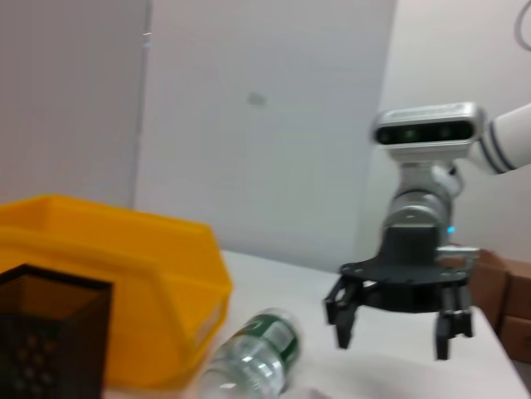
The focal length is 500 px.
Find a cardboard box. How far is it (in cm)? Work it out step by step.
Position in the image: (515, 337)
Endpoints: (515, 317), (515, 359)
Apparent span = 359 - 317 = 42 px
Physical span ≈ 20.3 cm
Distance = focal length * physical span / apparent span = 500 * 20.3 / 42 = 241.7 cm
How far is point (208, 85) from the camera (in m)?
0.829
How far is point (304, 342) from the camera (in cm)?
57.1
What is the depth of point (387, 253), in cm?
42.7
